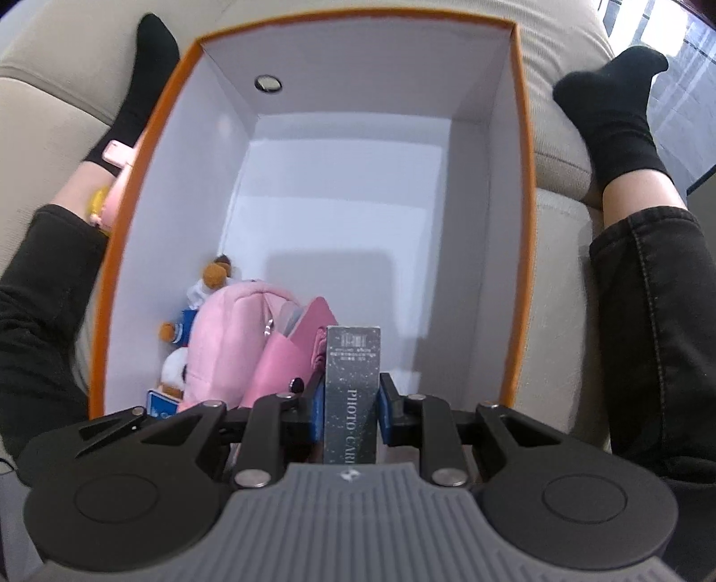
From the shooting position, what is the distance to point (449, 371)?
206 millimetres

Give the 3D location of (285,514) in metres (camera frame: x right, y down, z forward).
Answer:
(-0.011, 0.036, 0.046)

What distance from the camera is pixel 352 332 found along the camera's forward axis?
0.120m

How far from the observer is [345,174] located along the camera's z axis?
243 millimetres

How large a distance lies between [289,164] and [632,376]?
312 mm

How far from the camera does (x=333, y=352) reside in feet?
0.388

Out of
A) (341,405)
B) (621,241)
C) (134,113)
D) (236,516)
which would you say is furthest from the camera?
(134,113)

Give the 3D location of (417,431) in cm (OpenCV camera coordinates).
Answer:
(1.8, 3.7, 8.7)

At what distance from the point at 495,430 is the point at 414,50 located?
0.732ft

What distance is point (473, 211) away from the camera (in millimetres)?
220

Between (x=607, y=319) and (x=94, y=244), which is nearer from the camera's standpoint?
(x=607, y=319)

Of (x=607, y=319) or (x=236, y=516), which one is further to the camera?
(x=607, y=319)

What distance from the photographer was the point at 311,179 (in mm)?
247

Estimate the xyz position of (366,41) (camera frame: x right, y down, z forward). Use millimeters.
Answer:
(8, -169, 170)

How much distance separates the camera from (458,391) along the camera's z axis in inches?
7.99

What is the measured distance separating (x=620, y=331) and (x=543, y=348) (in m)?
0.067

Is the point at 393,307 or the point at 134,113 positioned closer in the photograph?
the point at 393,307

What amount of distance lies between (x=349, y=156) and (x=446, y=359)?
0.169 m

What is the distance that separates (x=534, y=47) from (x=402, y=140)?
224 millimetres

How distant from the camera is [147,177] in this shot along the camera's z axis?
6.44 inches

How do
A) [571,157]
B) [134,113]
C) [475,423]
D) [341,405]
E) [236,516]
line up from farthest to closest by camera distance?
1. [134,113]
2. [571,157]
3. [341,405]
4. [475,423]
5. [236,516]

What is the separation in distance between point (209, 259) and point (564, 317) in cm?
27.6

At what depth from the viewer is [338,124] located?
0.807 ft
